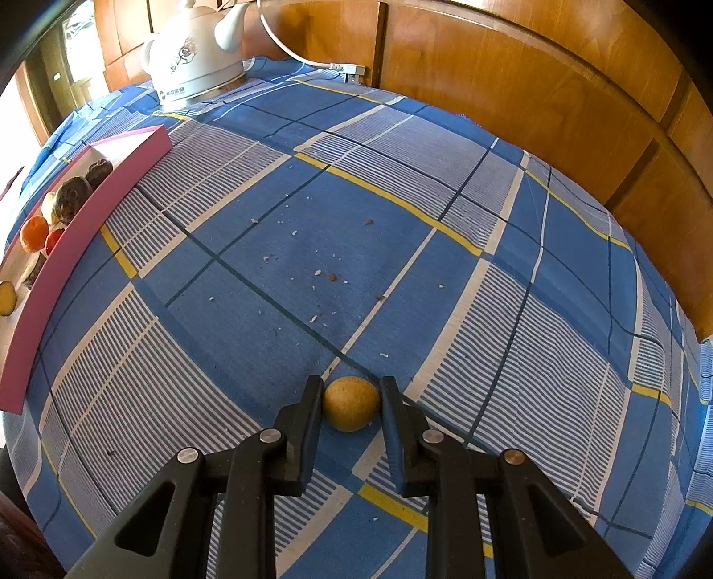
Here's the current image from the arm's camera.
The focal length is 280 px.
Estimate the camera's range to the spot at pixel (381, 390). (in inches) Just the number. 4.4
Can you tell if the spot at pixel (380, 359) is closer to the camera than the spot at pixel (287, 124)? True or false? True.
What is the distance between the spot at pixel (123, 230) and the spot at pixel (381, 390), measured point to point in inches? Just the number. 8.5
